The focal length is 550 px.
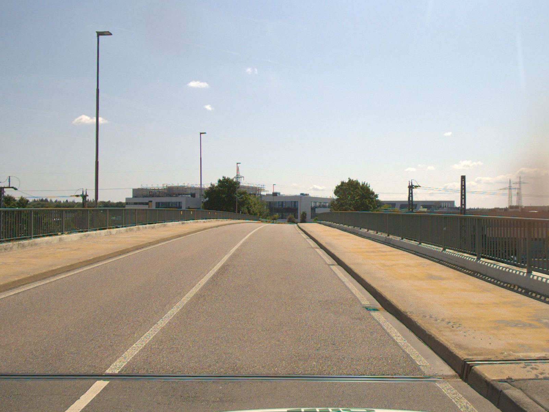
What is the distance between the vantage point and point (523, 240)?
9803mm

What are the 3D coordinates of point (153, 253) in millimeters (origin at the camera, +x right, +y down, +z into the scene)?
(-3739, 1397, 17399)

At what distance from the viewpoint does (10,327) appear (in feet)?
23.0

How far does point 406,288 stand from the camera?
938cm

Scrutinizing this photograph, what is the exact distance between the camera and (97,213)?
23568 millimetres

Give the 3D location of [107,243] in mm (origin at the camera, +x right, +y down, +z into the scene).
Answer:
(-5595, 1208, 18935)

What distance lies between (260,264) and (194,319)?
7.00 m

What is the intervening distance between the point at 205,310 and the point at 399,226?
43.2ft

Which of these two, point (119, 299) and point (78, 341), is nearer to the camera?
point (78, 341)

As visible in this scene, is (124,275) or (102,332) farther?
(124,275)

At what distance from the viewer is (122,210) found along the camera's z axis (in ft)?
89.1

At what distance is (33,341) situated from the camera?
6265 millimetres

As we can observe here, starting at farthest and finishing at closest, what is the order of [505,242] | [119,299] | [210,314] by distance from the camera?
[505,242] > [119,299] > [210,314]

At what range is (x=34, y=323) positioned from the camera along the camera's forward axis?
23.9ft

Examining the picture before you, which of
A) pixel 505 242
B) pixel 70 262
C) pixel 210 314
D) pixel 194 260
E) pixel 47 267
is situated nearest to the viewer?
pixel 210 314

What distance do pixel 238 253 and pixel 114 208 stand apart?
33.7 ft

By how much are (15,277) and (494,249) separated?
30.4 feet

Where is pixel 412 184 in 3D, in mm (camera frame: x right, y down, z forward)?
(17853, -2665, 70948)

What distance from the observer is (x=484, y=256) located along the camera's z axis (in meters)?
11.9

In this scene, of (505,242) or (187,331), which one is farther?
(505,242)

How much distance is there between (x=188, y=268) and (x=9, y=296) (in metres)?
4.72

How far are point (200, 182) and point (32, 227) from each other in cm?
3800

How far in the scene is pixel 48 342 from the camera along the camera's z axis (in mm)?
6240
